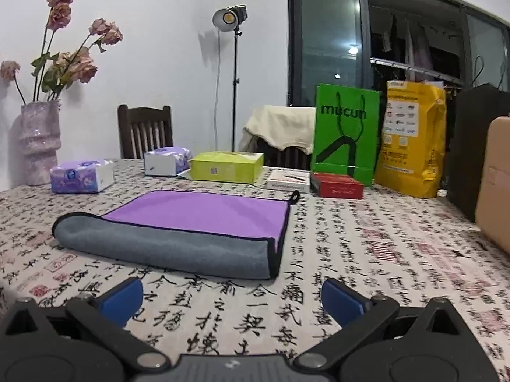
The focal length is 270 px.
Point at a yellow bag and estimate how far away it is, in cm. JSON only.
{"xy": [413, 131], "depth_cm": 59.6}
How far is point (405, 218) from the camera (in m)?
0.468
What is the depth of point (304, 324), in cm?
21.3
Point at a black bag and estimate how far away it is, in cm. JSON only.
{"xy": [460, 180], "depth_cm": 54.7}
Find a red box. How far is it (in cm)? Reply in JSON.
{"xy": [325, 184], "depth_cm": 57.6}
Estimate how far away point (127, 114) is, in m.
1.115
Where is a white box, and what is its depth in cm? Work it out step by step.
Location: (282, 180)
Edges: (268, 178), (310, 181)
Size in the image = √((310 − 268)² + (181 − 178)²) = 42 px
Physical size ≈ 10.0 cm
Distance from the camera = focal length × physical size ÷ size in the image = 270 × 10.0 ÷ 42 = 64.3 cm
